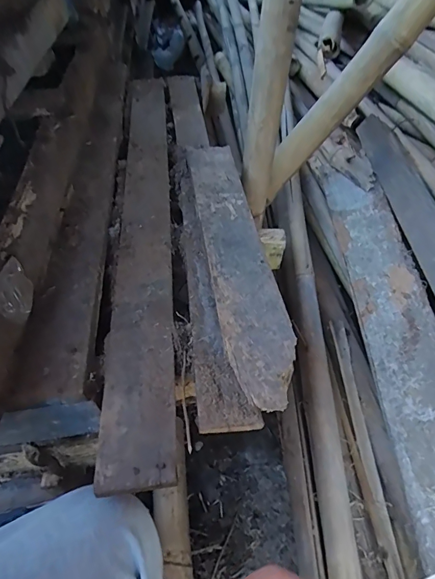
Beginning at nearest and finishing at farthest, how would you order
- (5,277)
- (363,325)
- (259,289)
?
(5,277) → (259,289) → (363,325)

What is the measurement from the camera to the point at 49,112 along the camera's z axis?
2.179 ft

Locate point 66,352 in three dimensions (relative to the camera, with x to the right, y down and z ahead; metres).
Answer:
(-0.175, 0.073, 0.459)

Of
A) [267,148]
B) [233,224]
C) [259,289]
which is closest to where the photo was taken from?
[259,289]

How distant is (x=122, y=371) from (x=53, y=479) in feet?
0.930

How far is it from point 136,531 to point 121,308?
25.2cm

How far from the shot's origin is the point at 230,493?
0.809m

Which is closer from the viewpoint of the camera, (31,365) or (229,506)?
(31,365)

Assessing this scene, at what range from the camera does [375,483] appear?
628 millimetres

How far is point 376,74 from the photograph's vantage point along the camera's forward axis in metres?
0.737

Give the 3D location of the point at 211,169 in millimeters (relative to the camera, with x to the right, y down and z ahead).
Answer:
(-11, -217, 718)

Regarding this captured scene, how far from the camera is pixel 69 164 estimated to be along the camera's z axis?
656mm

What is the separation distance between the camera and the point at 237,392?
44.2 cm

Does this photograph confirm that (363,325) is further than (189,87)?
No

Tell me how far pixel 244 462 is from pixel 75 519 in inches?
20.14

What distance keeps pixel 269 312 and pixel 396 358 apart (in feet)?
0.956

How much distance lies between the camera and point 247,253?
1.866ft

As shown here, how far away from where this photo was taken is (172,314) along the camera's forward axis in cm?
51.1

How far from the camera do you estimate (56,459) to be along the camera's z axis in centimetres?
56.9

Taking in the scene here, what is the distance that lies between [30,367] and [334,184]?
0.755 meters

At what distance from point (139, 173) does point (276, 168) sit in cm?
28.8

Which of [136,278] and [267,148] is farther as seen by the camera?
[267,148]

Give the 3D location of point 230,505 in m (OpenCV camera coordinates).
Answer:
(0.026, 0.433, 0.796)
